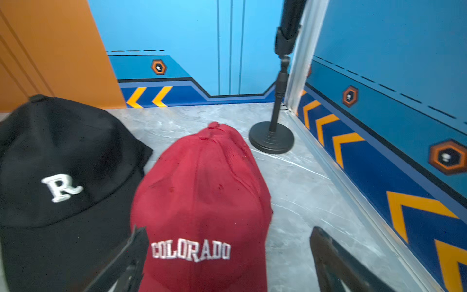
Measured from the fingertips, the black cap located at (63,151) is 23 centimeters away.
